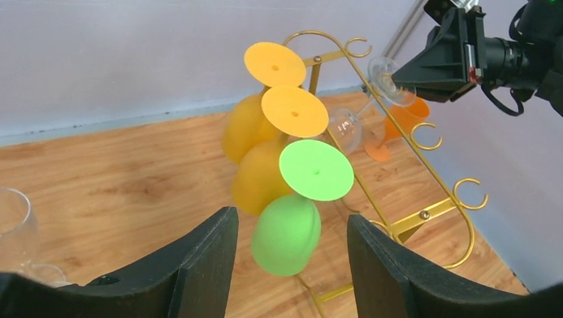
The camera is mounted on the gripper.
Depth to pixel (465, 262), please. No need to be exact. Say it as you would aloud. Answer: thirty inches
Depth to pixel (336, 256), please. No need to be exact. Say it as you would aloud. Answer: twenty-six inches
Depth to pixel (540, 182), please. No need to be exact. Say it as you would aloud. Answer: thirty inches
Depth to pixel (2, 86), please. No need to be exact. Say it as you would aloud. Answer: twenty-two inches
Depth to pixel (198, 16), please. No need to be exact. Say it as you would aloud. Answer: twenty-five inches
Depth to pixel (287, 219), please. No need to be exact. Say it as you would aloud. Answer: fifteen inches
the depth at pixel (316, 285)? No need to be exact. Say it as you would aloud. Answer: twenty-four inches
